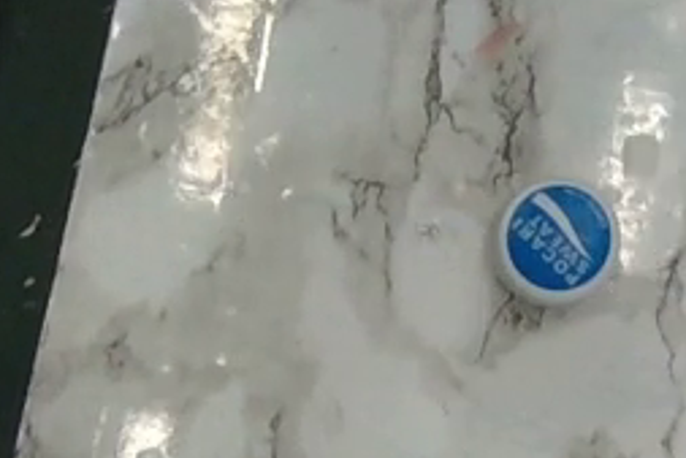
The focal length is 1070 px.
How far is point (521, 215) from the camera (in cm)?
24.8
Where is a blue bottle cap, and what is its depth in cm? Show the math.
Pixel: (557, 229)
Edges: (557, 182), (557, 304)
Apparent span = 304 - 182 = 122 px
Real span ~ 2.8 cm
Distance = focal length * real span / apparent span = 1070 * 2.8 / 122 = 24.6 cm
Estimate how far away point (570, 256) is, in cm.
24.9
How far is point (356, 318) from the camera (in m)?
0.263
